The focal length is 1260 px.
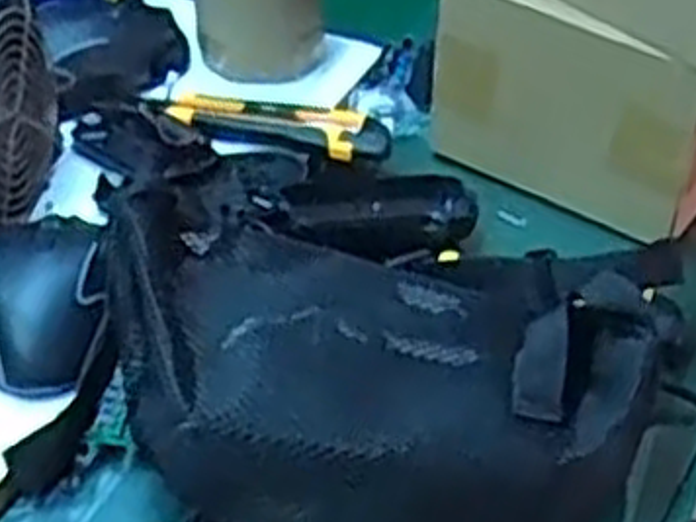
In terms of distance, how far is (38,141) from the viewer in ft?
2.383

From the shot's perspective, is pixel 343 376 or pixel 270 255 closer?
pixel 343 376

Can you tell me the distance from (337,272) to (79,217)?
16.7cm

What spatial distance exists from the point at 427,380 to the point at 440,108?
0.820 feet

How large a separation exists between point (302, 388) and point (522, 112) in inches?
10.57

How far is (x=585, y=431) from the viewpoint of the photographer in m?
0.542

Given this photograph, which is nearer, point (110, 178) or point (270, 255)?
point (270, 255)

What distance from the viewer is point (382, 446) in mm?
528

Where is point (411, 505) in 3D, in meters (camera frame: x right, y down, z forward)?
(0.027, 0.104, 0.533)

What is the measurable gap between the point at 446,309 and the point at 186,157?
0.211m

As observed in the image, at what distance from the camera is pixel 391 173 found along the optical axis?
74.0 centimetres

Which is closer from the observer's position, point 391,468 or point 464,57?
point 391,468

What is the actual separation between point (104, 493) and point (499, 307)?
0.203 metres

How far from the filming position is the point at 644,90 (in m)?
0.667

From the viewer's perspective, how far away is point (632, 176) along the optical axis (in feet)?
2.349

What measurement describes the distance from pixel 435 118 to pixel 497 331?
215 mm

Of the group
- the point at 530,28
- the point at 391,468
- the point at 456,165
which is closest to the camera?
the point at 391,468

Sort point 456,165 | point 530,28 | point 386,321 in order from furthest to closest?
point 456,165, point 530,28, point 386,321

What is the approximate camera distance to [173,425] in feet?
1.760

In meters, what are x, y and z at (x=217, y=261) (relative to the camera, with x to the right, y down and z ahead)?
(-0.061, 0.000, 0.611)

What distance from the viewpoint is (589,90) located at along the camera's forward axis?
0.692 metres

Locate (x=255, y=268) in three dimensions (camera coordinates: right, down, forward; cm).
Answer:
(-4.3, 0.4, 60.3)

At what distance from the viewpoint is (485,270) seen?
63.9cm
